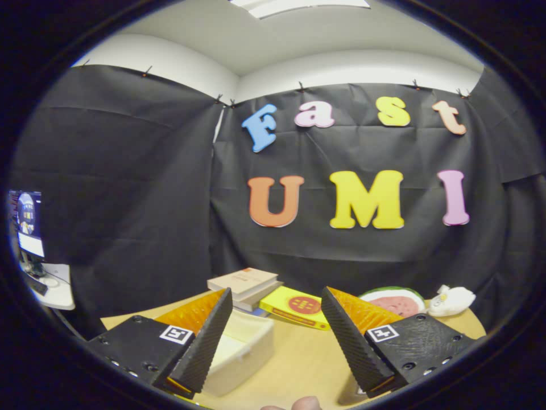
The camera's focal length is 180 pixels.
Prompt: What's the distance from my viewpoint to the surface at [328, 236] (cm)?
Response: around 86.8cm

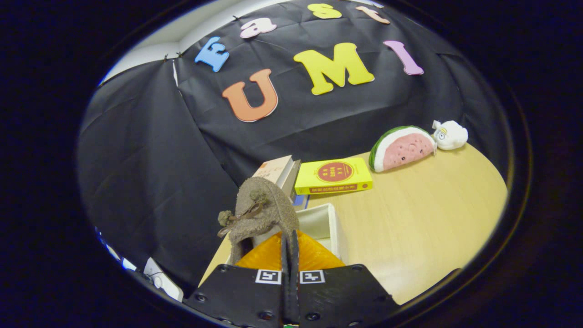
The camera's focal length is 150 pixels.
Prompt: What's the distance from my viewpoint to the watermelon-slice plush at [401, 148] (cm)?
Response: around 44.1cm

